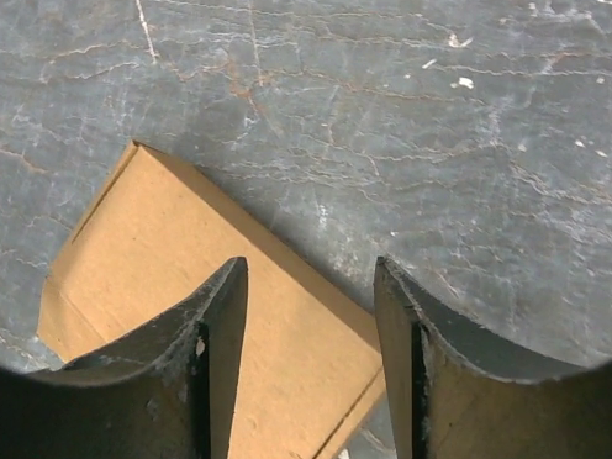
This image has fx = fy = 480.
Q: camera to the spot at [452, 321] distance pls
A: approximately 3.8 inches
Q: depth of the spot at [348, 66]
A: approximately 10.9 inches
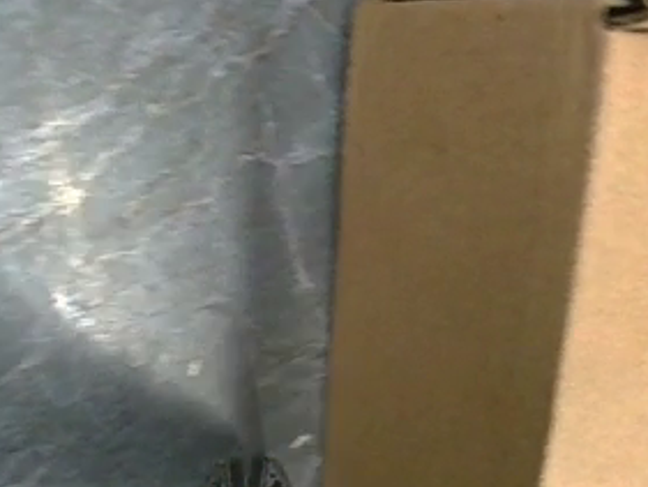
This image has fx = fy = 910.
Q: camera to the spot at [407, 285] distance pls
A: approximately 5.2 inches
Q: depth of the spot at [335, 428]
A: approximately 6.0 inches
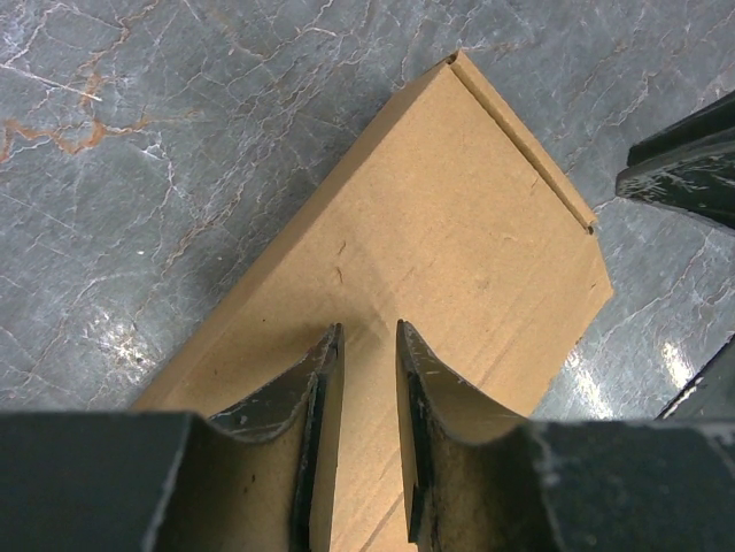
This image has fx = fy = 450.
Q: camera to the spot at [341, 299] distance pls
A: approximately 5.9 inches
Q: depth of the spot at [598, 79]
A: approximately 9.7 inches
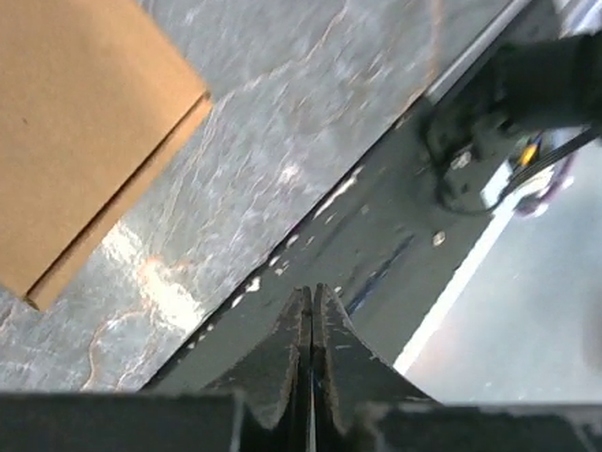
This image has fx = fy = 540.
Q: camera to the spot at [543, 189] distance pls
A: approximately 16.9 inches
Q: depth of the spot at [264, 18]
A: approximately 10.3 inches
